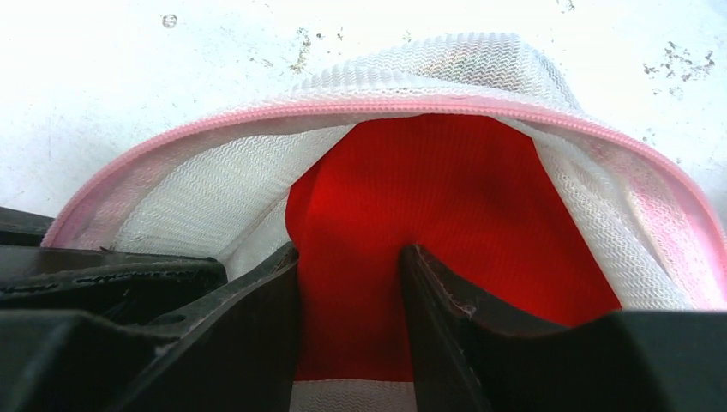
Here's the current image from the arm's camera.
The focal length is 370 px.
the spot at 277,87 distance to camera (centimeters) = 16.9
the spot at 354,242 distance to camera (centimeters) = 12.4
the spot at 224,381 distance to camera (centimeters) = 6.3
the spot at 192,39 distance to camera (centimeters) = 16.7
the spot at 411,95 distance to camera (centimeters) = 7.5
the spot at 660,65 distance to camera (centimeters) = 18.3
